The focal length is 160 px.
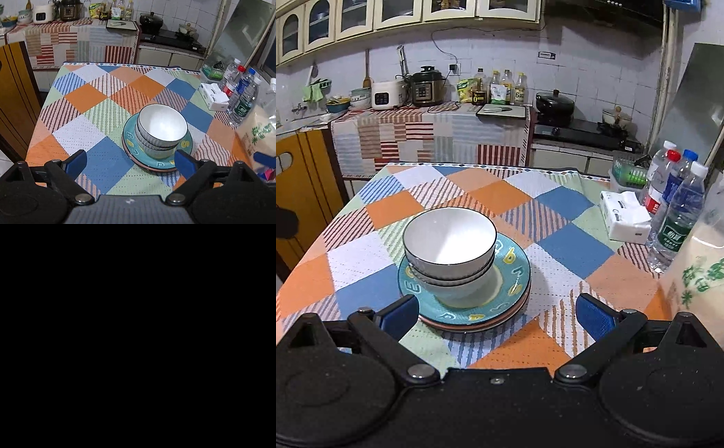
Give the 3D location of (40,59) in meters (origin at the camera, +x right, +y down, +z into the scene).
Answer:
(-0.987, -0.544, 1.339)

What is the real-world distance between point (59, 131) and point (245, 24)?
1.388 meters

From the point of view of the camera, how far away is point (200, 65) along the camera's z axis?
1.693 metres

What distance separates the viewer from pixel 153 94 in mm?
658

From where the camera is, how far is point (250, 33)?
0.849m

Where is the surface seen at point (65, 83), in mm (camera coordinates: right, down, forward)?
(-307, -120, 614)

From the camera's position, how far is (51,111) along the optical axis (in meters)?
0.496

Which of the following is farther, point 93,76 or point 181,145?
point 93,76

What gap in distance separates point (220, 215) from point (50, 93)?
651 mm

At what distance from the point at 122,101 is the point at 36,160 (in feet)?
1.207

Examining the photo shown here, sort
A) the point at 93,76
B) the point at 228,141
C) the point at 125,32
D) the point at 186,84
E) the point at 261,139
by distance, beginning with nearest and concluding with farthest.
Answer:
1. the point at 261,139
2. the point at 228,141
3. the point at 93,76
4. the point at 186,84
5. the point at 125,32

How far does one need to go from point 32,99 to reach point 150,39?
4.080ft

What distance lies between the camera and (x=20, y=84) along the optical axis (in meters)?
0.564

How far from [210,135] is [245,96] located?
21.6 centimetres

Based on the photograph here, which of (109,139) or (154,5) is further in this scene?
(154,5)

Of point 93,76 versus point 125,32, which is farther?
point 125,32

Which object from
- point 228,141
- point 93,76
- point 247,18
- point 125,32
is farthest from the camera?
point 125,32

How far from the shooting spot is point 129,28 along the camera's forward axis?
1.298 meters

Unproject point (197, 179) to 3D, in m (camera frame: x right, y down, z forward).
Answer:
(0.032, 0.035, 0.075)

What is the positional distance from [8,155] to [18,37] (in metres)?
1.304

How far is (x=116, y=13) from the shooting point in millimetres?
1479

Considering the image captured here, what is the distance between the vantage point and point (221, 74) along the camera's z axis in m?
0.726

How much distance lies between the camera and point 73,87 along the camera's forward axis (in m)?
0.605
